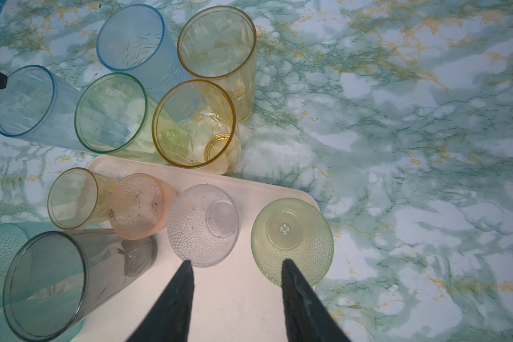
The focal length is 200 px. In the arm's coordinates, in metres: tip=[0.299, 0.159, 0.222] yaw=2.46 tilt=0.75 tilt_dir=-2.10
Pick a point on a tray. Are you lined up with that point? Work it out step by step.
Tray: at (237, 307)
Spot straight below the gripper: (249, 239)
Error right in the picture: about -0.027 m
Error up in the picture: about -0.091 m
Picture right, in the arm's axes = (cos(yaw), sin(yaw)) = (cos(2.46), sin(2.46)) = (-0.777, 0.630)
Picture up, in the arm's axes = (-sin(yaw), cos(yaw)) = (-0.630, -0.777)
Move = error right * picture right + error up * picture up = -0.027 * (-0.777, 0.630) + (-0.091) * (-0.630, -0.777) = (0.078, 0.054) m
Target = tip + move = (0.299, 0.159) + (0.078, 0.054) = (0.377, 0.213) m
Length of the move = sqrt(0.078^2 + 0.054^2) = 0.095 m
Lined up (within 0.02 m)? 0.095 >= 0.02, so no
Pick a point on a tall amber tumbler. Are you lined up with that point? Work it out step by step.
Tall amber tumbler: at (217, 41)
Spot straight below the gripper: (249, 239)
Error right in the picture: about -0.032 m
Error up in the picture: about 0.205 m
Picture right, in the arm's axes = (cos(yaw), sin(yaw)) = (cos(2.46), sin(2.46)) = (-0.777, 0.630)
Picture up, in the arm's axes = (-sin(yaw), cos(yaw)) = (-0.630, -0.777)
Move = error right * picture right + error up * picture up = -0.032 * (-0.777, 0.630) + 0.205 * (-0.630, -0.777) = (-0.104, -0.179) m
Target = tip + move = (0.299, 0.159) + (-0.104, -0.179) = (0.195, -0.020) m
Length of the move = sqrt((-0.104)^2 + (-0.179)^2) = 0.207 m
Lined up (within 0.02 m)? 0.207 >= 0.02, so no
